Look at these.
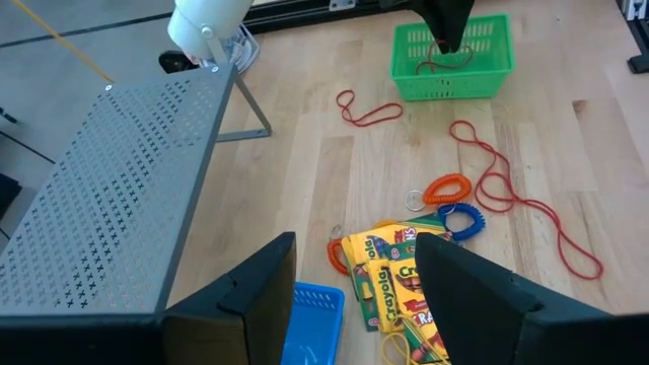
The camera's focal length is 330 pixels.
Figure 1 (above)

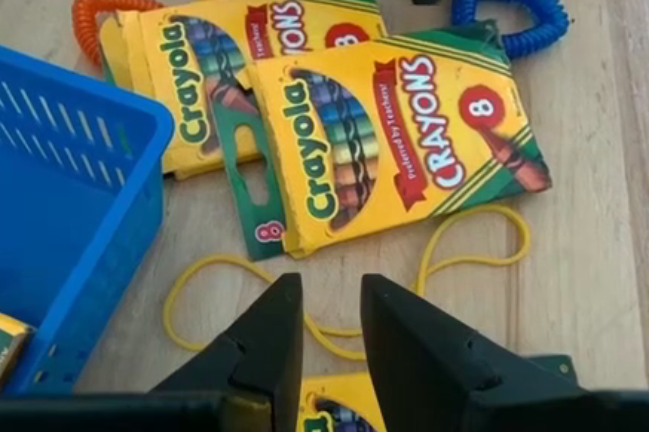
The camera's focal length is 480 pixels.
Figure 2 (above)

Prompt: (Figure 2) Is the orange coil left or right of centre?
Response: left

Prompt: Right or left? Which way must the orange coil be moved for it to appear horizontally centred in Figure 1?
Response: left

